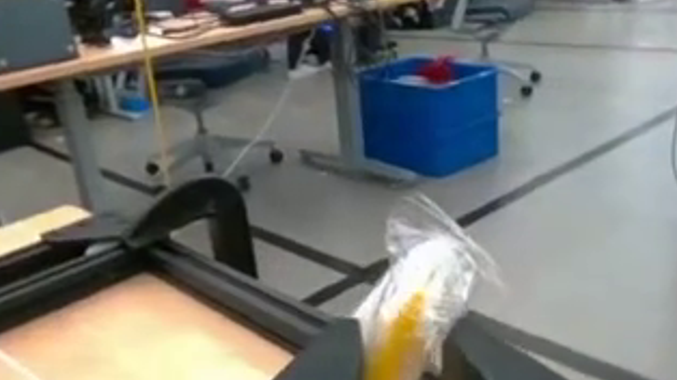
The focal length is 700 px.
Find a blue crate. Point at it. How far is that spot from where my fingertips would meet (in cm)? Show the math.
Where the fingertips would meet: pixel (400, 345), depth ~ 10.9 cm
Blue crate: pixel (427, 121), depth ~ 283.5 cm
Forward = object depth - fingertip depth = 283.5 - 10.9 = 272.6 cm
Right of the fingertips ~ 37.6 cm
Down from the fingertips ~ -44.2 cm
Straight-line distance = sqrt(forward**2 + right**2 + down**2) = sqrt(272.6**2 + 37.6**2 + (-44.2)**2) = 278.7 cm
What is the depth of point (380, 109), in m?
2.974
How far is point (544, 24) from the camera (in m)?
5.548
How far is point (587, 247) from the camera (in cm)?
226.9
